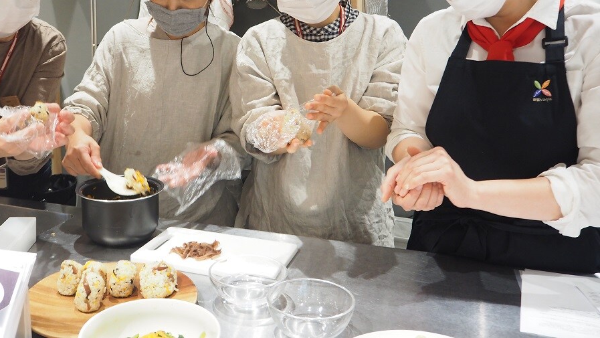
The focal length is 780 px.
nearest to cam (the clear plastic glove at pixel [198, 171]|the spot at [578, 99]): the spot at [578, 99]
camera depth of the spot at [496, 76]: 1.43 meters
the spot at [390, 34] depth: 1.73 meters
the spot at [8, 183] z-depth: 1.81 meters
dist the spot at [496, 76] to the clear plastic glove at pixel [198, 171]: 0.65 meters
